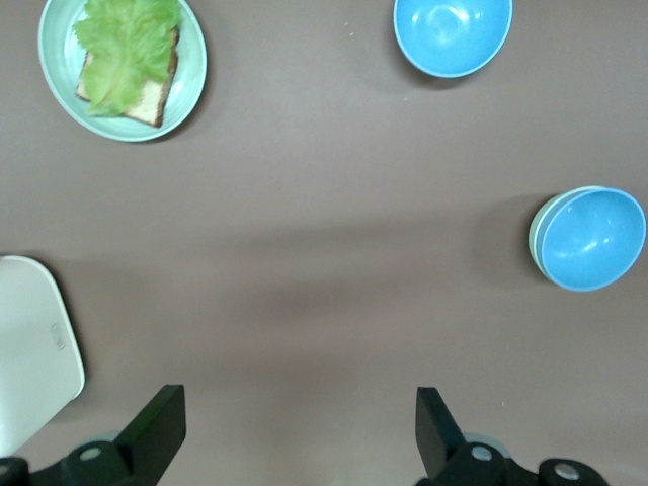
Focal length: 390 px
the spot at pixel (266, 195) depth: 535 millimeters
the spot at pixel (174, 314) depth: 576 millimeters
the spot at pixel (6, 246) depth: 549 millimeters
